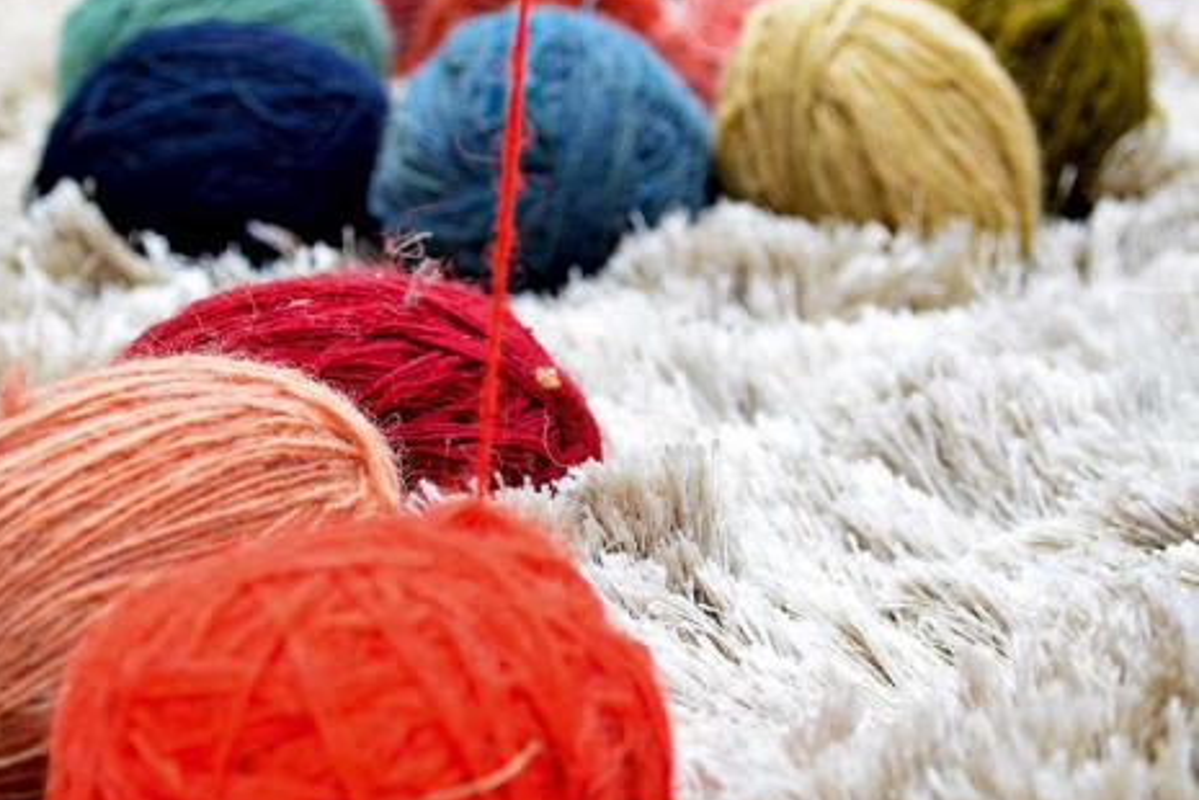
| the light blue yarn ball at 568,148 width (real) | 8.8 cm |
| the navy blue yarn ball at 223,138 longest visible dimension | 9.0 cm |
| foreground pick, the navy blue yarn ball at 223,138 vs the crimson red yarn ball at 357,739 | The crimson red yarn ball |
